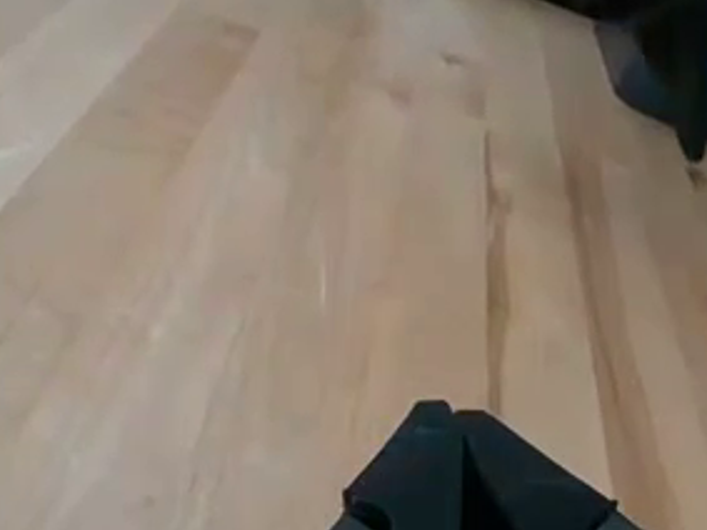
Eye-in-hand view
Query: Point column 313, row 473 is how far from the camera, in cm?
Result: about 24.5 centimetres
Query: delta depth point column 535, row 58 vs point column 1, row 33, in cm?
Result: about 21.4 centimetres
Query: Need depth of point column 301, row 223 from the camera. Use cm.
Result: about 34.7 centimetres
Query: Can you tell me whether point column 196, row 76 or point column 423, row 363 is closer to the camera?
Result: point column 423, row 363
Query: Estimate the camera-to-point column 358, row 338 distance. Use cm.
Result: about 30.1 centimetres
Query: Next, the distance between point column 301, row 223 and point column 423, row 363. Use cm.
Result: about 8.6 centimetres
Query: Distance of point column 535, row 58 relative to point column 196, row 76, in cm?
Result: about 29.1 centimetres
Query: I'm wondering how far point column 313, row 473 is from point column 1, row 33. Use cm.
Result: about 27.5 centimetres
